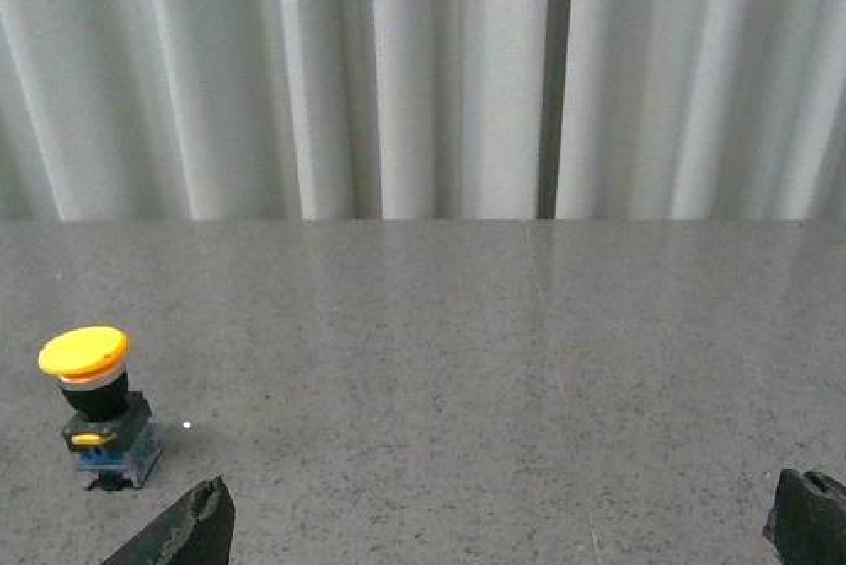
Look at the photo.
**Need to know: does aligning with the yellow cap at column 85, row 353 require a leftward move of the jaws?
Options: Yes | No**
Yes

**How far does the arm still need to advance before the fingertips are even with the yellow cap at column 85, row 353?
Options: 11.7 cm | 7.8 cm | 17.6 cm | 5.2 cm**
17.6 cm

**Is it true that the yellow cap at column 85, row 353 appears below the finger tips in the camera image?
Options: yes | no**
no

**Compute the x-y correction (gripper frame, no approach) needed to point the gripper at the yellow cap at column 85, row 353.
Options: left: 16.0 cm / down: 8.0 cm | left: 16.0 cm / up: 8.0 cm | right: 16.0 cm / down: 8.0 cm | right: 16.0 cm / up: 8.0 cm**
left: 16.0 cm / down: 8.0 cm

